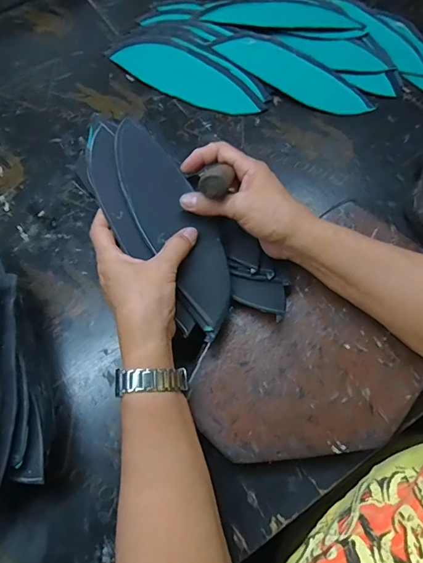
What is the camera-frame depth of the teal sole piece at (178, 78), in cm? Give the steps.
Edge pixels: (126, 45), (258, 113)
Real span parallel to the image plane ≈ 18.7 cm
Apparent span = √((258 − 126)² + (113 − 45)²) = 148 px
Focal length ≈ 410 px
Depth = focal length × real span / apparent span = 410 × 18.7 / 148 = 51.8 cm
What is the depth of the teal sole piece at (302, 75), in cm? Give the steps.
Edge pixels: (229, 37), (364, 112)
Real span parallel to the image plane ≈ 19.1 cm
Apparent span = √((364 − 229)² + (112 − 37)²) = 154 px
Depth = focal length × real span / apparent span = 410 × 19.1 / 154 = 50.9 cm
